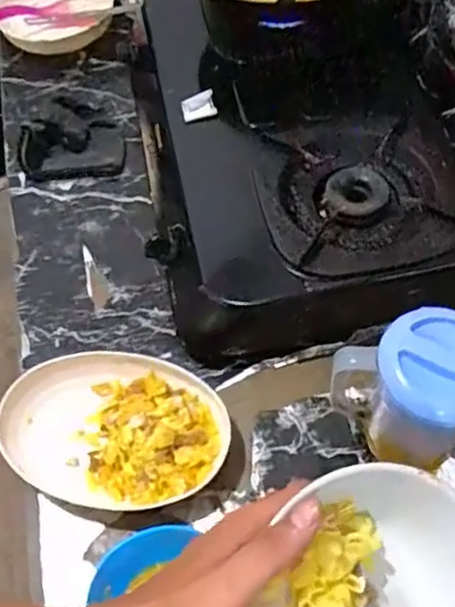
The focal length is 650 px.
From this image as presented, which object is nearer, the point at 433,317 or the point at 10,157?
the point at 433,317

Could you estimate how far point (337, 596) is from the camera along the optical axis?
34.2cm

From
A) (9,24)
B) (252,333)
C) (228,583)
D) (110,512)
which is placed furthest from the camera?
(9,24)

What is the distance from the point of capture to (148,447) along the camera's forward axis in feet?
2.176

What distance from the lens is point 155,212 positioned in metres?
0.859

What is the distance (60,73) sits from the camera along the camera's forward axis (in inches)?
42.40

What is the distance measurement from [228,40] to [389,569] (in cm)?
74.2

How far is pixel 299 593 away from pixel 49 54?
1.005 meters

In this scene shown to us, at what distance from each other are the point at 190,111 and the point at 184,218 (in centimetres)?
14.6

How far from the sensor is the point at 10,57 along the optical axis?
1.099 meters

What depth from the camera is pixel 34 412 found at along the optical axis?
28.09 inches

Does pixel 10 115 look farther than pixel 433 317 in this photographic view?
Yes

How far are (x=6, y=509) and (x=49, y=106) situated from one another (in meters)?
1.085

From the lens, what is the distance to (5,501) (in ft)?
5.395

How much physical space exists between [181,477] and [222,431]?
63mm

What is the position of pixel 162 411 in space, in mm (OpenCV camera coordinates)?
(-68, 114, 691)

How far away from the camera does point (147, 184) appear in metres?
0.900

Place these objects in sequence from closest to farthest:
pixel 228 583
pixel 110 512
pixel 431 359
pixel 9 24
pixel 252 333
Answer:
1. pixel 228 583
2. pixel 431 359
3. pixel 110 512
4. pixel 252 333
5. pixel 9 24

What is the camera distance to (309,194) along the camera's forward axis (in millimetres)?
752

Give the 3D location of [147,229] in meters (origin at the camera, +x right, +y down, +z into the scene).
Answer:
(-0.104, -0.097, 0.860)

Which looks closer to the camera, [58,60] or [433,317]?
[433,317]

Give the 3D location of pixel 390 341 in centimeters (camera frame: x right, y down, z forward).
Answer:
(13.8, 3.2, 54.5)

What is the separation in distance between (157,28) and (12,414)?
2.094 ft
